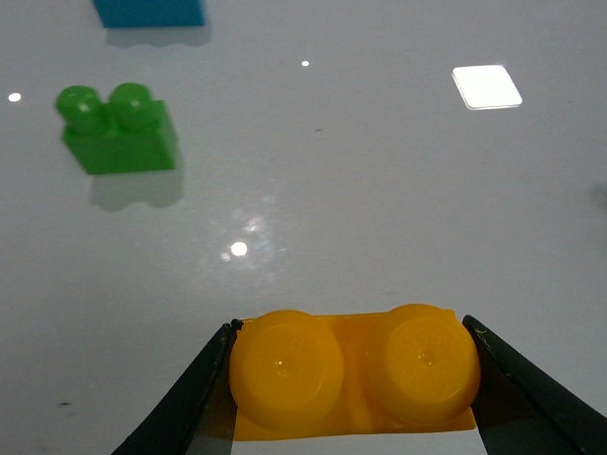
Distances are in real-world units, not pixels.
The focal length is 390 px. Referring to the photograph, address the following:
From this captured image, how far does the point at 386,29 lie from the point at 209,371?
0.396 m

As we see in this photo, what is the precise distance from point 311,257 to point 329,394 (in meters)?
0.176

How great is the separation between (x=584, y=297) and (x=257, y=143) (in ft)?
0.822

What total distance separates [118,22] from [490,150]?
0.350 m

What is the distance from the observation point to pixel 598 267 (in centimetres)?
26.2

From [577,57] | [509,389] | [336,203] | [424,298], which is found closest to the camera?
[509,389]

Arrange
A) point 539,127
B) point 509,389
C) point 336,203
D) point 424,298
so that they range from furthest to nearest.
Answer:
point 539,127
point 336,203
point 424,298
point 509,389

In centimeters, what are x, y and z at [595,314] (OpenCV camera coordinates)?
(18.5, 5.5, 24.5)

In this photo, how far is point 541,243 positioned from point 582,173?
0.080 metres

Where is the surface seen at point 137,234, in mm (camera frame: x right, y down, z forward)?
(-112, 5, 264)

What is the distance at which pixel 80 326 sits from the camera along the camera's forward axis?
9.12 inches

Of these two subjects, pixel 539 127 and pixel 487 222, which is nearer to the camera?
pixel 487 222

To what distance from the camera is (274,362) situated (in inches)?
3.39

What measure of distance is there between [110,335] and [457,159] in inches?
10.74

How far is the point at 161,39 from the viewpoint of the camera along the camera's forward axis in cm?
36.9

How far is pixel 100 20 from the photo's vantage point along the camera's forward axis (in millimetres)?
364

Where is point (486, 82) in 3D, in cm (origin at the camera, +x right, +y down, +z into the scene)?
(16.3, -13.0, 35.1)

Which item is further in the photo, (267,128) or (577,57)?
(577,57)

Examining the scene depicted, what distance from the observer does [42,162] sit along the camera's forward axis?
0.291m

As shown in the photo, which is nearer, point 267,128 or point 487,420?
point 487,420

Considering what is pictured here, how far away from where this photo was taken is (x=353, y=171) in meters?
0.297

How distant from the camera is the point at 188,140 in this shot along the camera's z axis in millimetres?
307

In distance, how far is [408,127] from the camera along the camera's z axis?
322 mm
